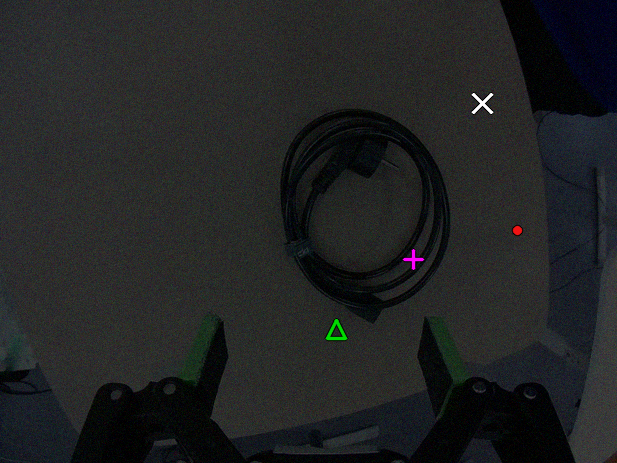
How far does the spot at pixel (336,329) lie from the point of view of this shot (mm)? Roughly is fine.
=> 319 mm
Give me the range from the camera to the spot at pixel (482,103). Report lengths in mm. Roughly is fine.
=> 294 mm
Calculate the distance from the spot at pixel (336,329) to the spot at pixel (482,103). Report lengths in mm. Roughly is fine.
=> 261 mm
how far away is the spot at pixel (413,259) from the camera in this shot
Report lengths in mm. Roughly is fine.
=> 314 mm
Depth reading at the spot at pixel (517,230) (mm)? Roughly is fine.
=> 321 mm
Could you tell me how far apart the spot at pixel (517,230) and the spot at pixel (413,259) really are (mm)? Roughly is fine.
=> 125 mm
